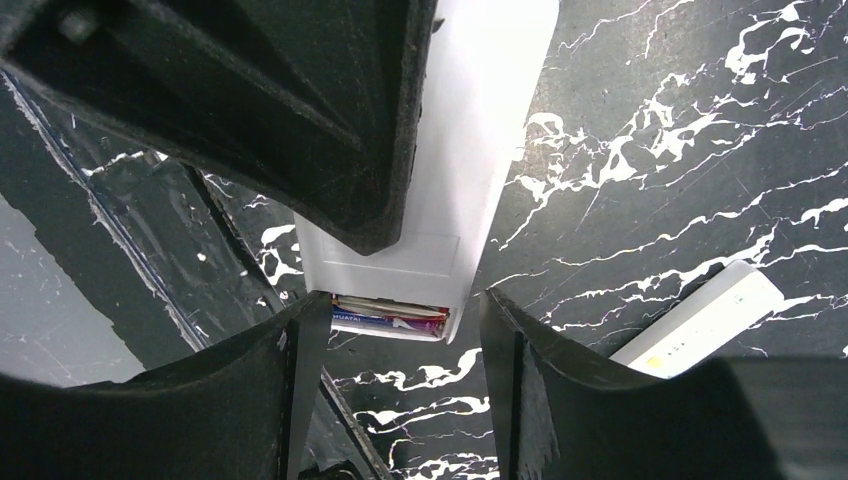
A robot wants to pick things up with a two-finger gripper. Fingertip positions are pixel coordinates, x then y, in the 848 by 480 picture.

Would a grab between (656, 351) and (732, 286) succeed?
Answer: No

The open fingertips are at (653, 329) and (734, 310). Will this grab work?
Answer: No

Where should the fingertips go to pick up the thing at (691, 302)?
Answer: [[659, 290], [734, 341]]

